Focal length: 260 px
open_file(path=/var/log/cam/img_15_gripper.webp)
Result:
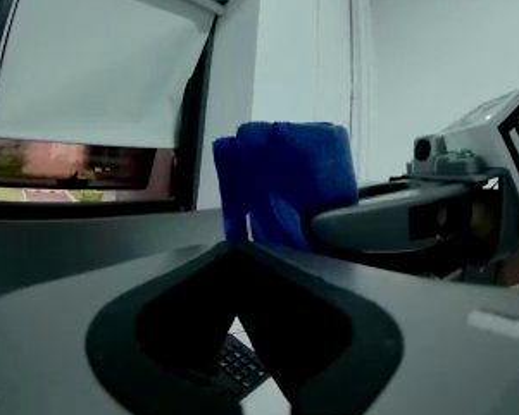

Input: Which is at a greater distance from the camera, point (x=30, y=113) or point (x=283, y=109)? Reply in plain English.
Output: When point (x=30, y=113) and point (x=283, y=109) are compared by camera distance, the farther is point (x=283, y=109).
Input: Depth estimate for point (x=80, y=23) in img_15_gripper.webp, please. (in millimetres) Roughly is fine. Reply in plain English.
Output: Point (x=80, y=23) in img_15_gripper.webp sits 519 millimeters from the camera.
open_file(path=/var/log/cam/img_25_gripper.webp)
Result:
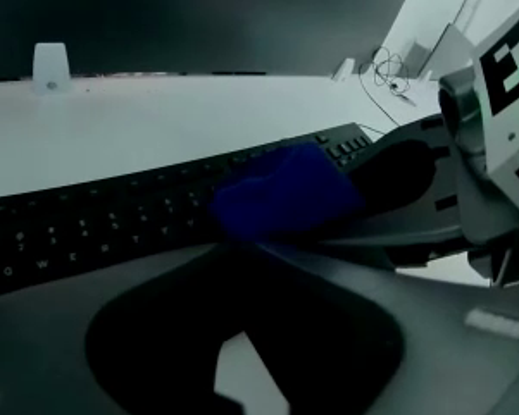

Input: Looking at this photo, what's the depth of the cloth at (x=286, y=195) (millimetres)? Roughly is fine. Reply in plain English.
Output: The camera sees the cloth at (x=286, y=195) at a depth of 158 millimeters.
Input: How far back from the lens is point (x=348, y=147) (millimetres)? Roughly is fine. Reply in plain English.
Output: Measured from the camera, point (x=348, y=147) is 313 millimeters away.
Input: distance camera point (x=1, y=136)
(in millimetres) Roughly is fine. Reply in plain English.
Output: From the look of it, point (x=1, y=136) is 174 millimeters from the camera.
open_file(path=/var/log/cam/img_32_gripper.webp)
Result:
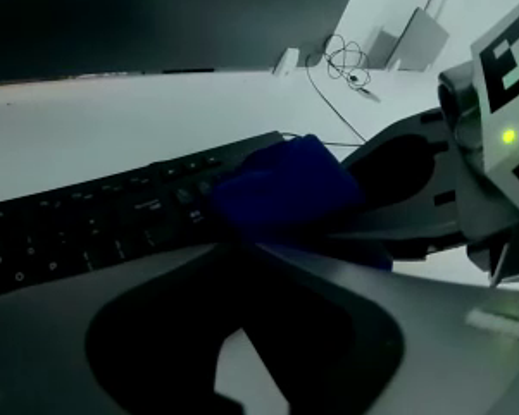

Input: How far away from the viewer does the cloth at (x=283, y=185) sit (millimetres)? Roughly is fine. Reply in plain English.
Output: In camera coordinates, the cloth at (x=283, y=185) has a depth of 161 millimeters.
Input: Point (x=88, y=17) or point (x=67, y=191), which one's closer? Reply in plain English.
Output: Comparing how far point (x=67, y=191) and point (x=88, y=17) are from the camera, the nearer is point (x=67, y=191).
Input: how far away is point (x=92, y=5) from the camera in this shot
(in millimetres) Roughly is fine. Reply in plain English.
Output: Point (x=92, y=5) is at a depth of 175 millimeters.
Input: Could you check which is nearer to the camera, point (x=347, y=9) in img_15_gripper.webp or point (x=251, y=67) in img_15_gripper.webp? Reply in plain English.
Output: Comparing point (x=347, y=9) in img_15_gripper.webp with point (x=251, y=67) in img_15_gripper.webp, the nearer to the camera is point (x=251, y=67) in img_15_gripper.webp.
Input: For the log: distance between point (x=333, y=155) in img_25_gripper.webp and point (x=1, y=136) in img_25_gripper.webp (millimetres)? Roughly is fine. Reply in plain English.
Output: From point (x=333, y=155) in img_25_gripper.webp to point (x=1, y=136) in img_25_gripper.webp it is 347 millimeters.
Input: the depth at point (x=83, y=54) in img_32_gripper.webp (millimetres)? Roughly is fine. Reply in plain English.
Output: Point (x=83, y=54) in img_32_gripper.webp has a depth from the camera of 214 millimeters.
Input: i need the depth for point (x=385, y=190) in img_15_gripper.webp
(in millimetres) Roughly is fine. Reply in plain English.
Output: The z-distance from the camera to point (x=385, y=190) in img_15_gripper.webp is 210 millimeters.
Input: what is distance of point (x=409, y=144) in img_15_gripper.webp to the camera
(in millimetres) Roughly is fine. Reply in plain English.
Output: Point (x=409, y=144) in img_15_gripper.webp lies at roughly 1634 millimeters from the camera.
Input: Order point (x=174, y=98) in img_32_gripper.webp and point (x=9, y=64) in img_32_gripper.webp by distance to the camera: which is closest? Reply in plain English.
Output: Of point (x=174, y=98) in img_32_gripper.webp and point (x=9, y=64) in img_32_gripper.webp, the lower depth value goes to point (x=9, y=64) in img_32_gripper.webp.
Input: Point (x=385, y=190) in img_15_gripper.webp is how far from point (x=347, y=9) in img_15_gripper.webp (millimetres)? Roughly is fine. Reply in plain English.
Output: The 3D distance between point (x=347, y=9) in img_15_gripper.webp and point (x=385, y=190) in img_15_gripper.webp comes to 1828 millimeters.
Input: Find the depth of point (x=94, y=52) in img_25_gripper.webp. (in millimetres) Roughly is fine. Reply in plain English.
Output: The camera is separated from point (x=94, y=52) in img_25_gripper.webp by 222 millimeters.
